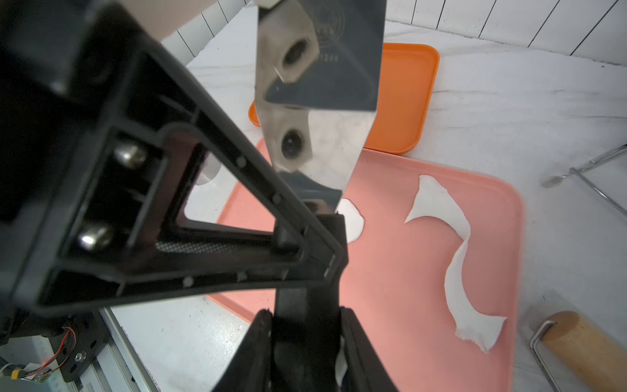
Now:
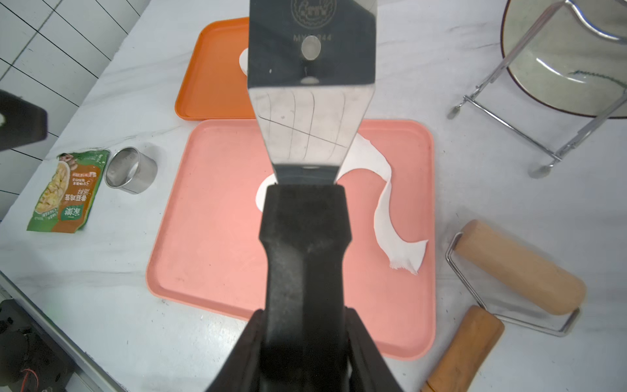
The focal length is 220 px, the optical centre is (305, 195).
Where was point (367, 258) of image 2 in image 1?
[430, 317]
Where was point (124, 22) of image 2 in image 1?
[214, 25]
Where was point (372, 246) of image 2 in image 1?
[440, 307]
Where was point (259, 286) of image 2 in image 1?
hidden
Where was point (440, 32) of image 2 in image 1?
[541, 93]
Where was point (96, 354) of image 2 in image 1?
[131, 333]
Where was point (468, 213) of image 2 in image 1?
[560, 301]
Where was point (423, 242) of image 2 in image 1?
[500, 319]
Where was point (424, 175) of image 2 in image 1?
[507, 242]
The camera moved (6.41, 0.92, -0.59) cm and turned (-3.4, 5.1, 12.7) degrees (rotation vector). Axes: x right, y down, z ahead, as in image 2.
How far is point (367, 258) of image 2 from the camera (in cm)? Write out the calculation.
Match in image 1: (430, 317)
Lens distortion: small, but non-square pixels can throw off triangulation
Estimated depth ≈ 27.1 cm
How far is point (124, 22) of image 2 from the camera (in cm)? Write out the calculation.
Match in image 1: (214, 25)
Lens distortion: small, but non-square pixels can throw off triangulation
Estimated depth ≈ 55.7 cm
